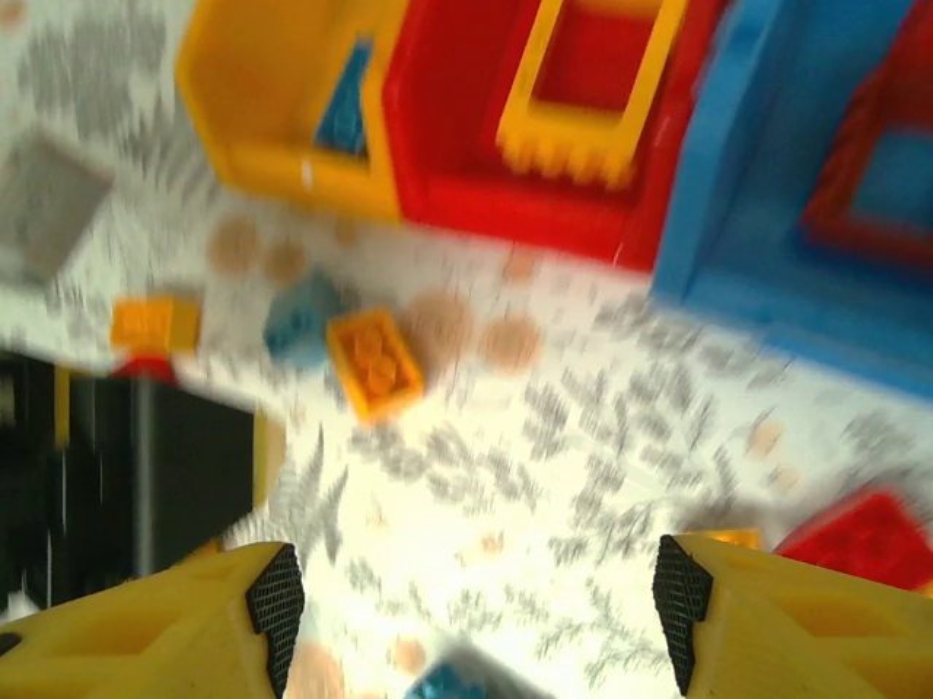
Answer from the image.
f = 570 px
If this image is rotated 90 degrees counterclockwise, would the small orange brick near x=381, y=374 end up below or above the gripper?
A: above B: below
B: below
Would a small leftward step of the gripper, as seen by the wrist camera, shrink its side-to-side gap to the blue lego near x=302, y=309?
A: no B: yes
B: yes
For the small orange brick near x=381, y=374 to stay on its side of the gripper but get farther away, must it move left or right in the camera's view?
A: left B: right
A: left
